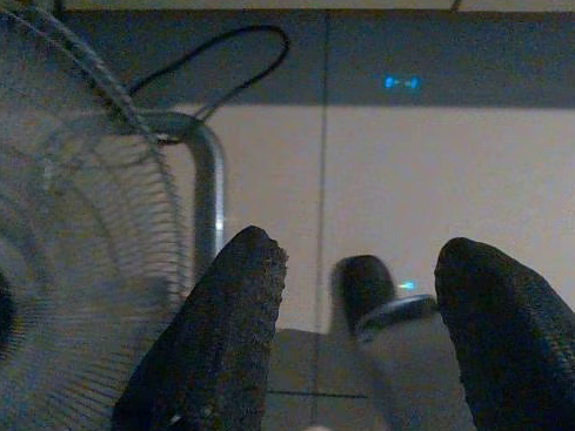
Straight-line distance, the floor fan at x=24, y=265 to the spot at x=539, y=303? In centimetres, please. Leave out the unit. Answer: 32.9
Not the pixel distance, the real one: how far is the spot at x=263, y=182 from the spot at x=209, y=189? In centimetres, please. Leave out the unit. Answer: 7.1
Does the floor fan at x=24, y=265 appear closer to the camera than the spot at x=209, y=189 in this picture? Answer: yes
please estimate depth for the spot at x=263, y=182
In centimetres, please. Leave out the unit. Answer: 62.5
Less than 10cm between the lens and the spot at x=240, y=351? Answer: yes
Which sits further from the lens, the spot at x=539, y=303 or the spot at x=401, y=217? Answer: spot at x=401, y=217
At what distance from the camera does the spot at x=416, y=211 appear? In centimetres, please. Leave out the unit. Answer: 60.5
